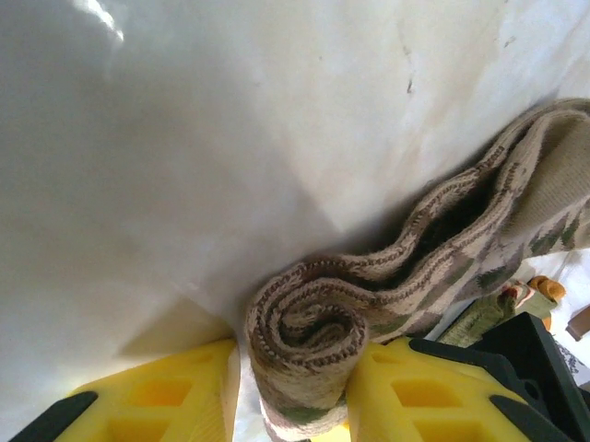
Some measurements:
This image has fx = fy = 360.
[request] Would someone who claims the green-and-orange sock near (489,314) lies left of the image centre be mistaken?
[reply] yes
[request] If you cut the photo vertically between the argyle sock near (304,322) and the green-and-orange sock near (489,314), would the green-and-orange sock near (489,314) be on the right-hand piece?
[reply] yes
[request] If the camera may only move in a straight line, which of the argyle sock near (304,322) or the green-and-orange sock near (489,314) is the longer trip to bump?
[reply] the green-and-orange sock
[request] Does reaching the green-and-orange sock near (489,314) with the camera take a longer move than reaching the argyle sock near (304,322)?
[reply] yes
